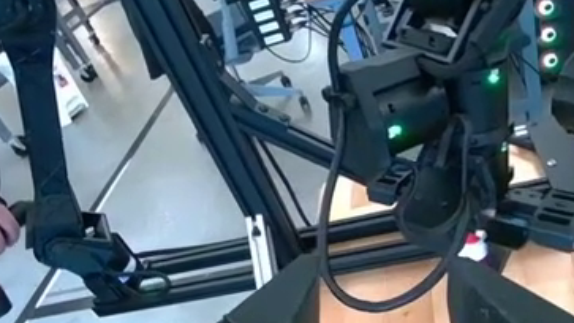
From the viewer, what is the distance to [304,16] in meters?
1.832

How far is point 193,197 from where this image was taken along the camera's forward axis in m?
2.569

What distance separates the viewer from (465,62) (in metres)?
0.311

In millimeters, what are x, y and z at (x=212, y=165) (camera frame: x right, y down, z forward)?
(-381, 23, 2757)

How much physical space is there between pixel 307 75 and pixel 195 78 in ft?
9.013

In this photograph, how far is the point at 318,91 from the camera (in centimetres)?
294.9

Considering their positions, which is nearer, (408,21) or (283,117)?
(408,21)

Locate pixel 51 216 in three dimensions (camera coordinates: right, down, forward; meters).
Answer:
(-0.268, 0.064, 0.616)

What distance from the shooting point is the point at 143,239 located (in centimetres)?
243.6

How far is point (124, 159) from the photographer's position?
3268 millimetres

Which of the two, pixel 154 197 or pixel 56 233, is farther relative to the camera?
pixel 154 197

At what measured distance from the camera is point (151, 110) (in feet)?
12.412

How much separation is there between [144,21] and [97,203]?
2.657 metres

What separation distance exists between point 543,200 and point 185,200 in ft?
7.583

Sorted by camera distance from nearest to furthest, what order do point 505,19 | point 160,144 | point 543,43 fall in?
point 505,19, point 543,43, point 160,144

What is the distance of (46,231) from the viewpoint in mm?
616

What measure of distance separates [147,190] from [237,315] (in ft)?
9.290

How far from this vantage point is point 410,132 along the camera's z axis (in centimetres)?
32.3

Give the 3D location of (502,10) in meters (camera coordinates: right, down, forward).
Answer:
(0.131, -0.092, 0.304)

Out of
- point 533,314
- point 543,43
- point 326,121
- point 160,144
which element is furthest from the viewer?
point 160,144

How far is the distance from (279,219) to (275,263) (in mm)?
53

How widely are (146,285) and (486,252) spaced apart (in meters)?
0.453

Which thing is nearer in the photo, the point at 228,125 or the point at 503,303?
the point at 503,303
